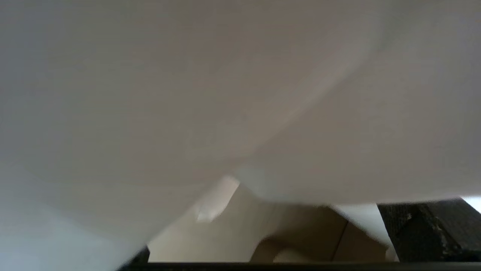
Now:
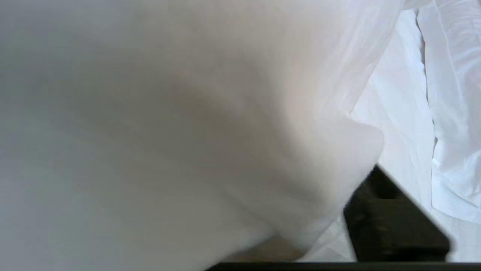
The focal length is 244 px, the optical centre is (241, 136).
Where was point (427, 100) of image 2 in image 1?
out of view
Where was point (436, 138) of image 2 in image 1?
out of view
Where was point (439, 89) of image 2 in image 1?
out of view
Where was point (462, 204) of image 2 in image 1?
out of view
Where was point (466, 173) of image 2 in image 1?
out of view
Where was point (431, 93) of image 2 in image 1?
out of view
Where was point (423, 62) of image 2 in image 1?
out of view
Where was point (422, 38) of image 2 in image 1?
out of view
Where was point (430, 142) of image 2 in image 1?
out of view
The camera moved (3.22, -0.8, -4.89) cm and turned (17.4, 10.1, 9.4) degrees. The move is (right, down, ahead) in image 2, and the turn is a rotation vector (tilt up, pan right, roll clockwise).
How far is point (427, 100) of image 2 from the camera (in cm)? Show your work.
Match in image 1: out of view, so can't triangulate
Depth by eye ≈ 46.3 cm
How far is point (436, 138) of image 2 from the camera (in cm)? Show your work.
Match in image 1: out of view, so can't triangulate
Depth by eye ≈ 41.5 cm
